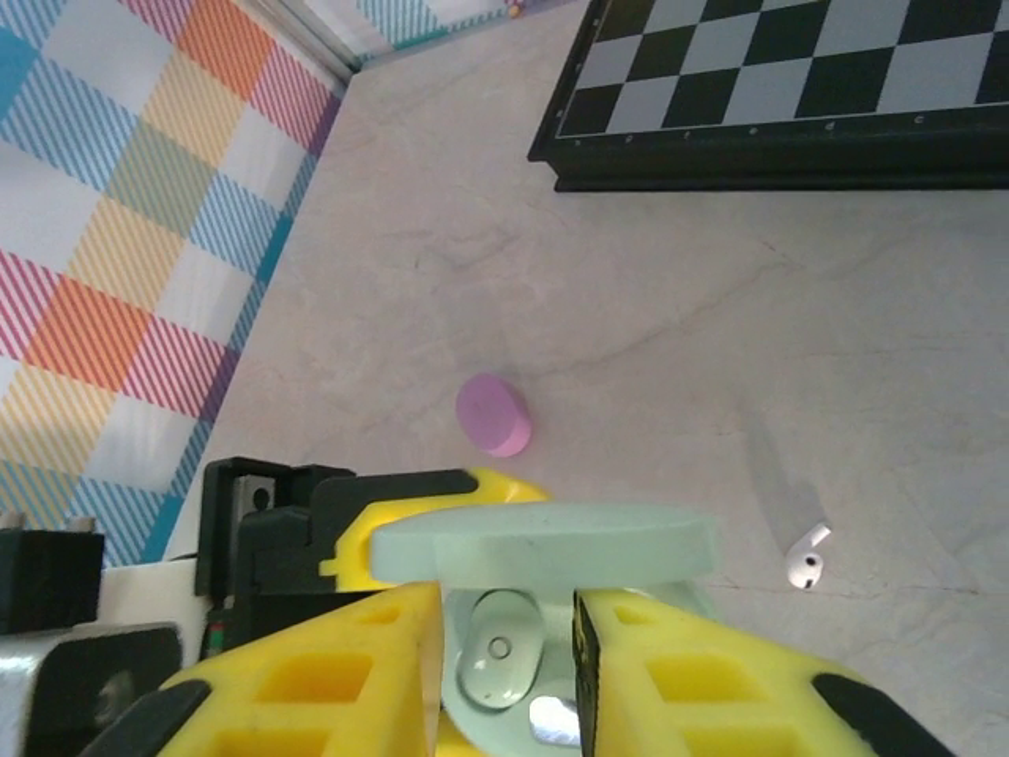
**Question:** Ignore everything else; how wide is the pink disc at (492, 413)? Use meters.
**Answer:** Roughly 0.059 meters.

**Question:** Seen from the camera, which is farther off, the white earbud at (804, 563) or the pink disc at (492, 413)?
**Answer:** That's the pink disc.

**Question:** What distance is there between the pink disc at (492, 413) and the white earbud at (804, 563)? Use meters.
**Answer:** 0.198 meters

